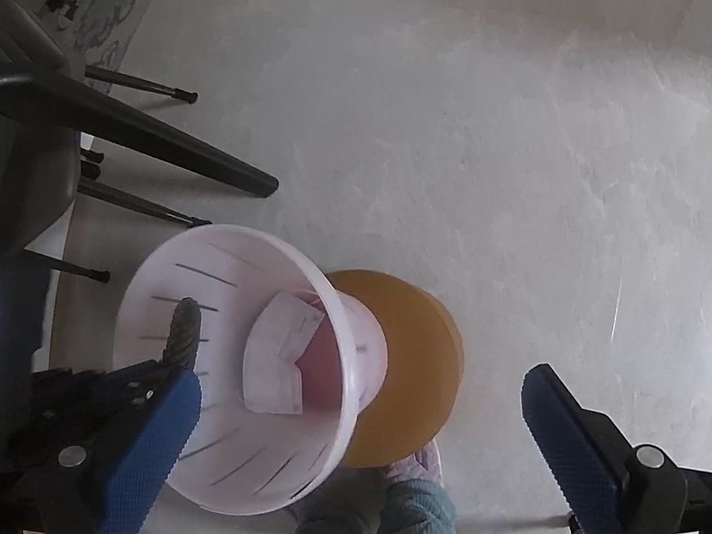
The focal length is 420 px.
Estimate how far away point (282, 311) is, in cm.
51.3
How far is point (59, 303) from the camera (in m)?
1.195
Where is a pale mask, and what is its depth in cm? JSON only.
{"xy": [281, 359], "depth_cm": 51.1}
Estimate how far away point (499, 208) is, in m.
0.766
